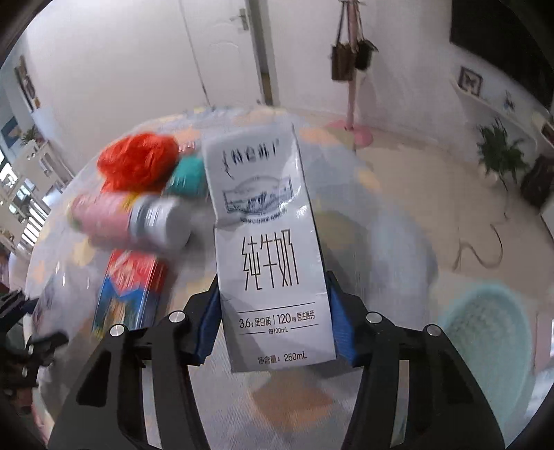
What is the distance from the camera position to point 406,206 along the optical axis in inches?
40.13

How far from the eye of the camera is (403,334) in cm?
6.5

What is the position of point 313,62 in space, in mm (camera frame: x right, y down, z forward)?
(268, -1198, 1225)

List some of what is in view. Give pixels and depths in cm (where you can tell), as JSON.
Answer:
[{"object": "pale teal basket", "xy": [492, 346]}, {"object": "white milk carton", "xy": [263, 222], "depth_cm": 10.6}]

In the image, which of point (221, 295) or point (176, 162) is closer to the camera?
point (221, 295)

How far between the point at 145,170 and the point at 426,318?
11.06 inches

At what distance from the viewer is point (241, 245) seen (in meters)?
0.103

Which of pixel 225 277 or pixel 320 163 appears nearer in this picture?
pixel 225 277

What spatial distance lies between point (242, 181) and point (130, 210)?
0.345ft

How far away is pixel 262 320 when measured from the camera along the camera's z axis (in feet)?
0.294

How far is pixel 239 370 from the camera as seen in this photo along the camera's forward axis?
0.271 ft

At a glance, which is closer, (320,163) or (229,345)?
(229,345)

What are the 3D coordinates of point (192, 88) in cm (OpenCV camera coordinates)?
(-84.4, -135.6, 167.9)

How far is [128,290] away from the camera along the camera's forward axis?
0.131 metres

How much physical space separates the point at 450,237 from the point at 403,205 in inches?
13.17

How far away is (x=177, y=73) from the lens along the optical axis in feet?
4.729

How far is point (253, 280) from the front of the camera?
0.096 m

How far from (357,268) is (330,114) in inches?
67.96
